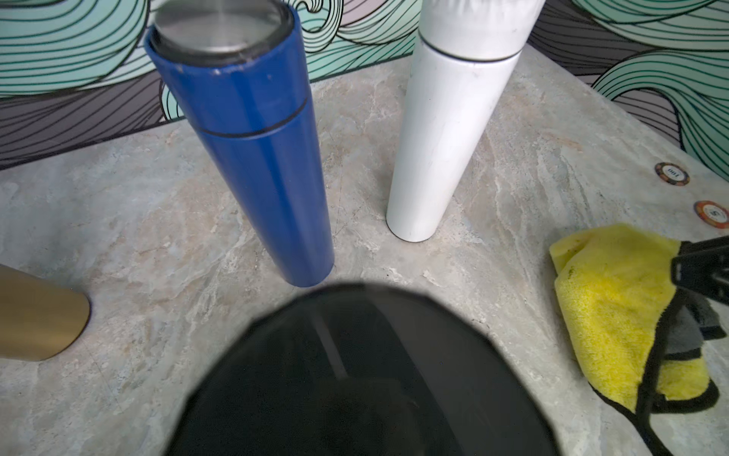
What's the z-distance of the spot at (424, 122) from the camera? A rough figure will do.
0.18 metres
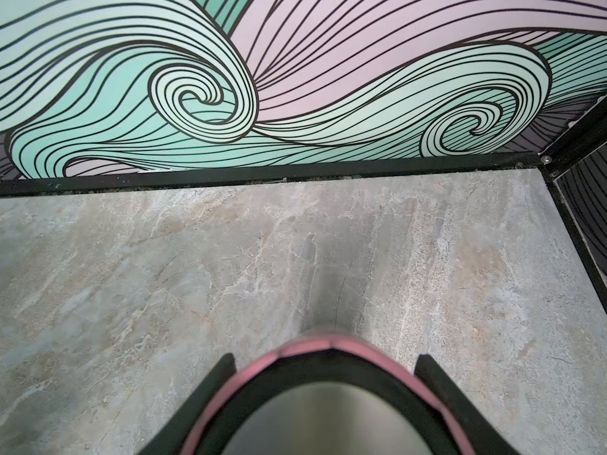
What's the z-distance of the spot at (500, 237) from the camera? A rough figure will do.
0.30 metres
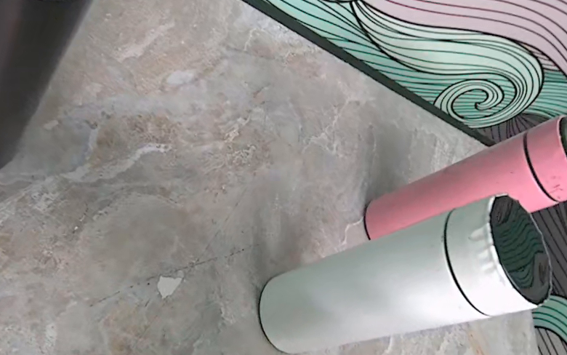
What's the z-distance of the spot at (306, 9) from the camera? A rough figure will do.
0.61 metres
